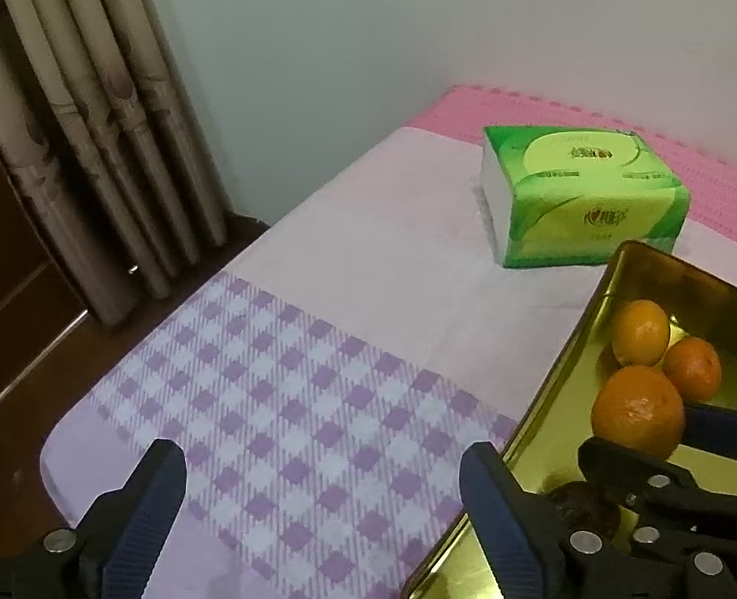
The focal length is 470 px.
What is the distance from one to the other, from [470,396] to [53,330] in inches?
47.08

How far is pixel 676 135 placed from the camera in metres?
0.410

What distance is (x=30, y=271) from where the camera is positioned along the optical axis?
0.922m

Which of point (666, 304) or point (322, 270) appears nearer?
point (666, 304)

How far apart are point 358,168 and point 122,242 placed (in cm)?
77.3

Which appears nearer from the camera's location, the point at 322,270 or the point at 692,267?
the point at 692,267

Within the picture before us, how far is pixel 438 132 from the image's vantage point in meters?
0.452

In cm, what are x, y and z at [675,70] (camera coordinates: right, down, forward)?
(32.6, -24.0, 36.4)

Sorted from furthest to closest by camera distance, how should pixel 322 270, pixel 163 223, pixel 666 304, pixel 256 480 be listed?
pixel 163 223 → pixel 322 270 → pixel 666 304 → pixel 256 480

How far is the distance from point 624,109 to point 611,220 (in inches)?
10.38

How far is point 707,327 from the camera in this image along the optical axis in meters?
0.238

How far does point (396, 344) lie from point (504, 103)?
1.191 ft

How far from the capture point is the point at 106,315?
985 millimetres

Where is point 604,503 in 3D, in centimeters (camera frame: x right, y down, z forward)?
(10.4, 8.5, 16.8)

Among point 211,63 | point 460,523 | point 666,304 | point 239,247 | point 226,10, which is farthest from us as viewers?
point 239,247

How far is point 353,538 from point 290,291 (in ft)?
0.573

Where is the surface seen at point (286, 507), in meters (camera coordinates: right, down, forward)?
(-0.039, 0.103, 0.212)

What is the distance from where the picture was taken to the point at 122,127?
0.840 metres

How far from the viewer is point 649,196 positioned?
0.851ft

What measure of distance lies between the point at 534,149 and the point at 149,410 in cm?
30.5

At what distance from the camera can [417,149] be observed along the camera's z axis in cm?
43.2

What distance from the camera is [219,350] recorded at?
289 mm

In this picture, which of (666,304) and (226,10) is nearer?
(666,304)
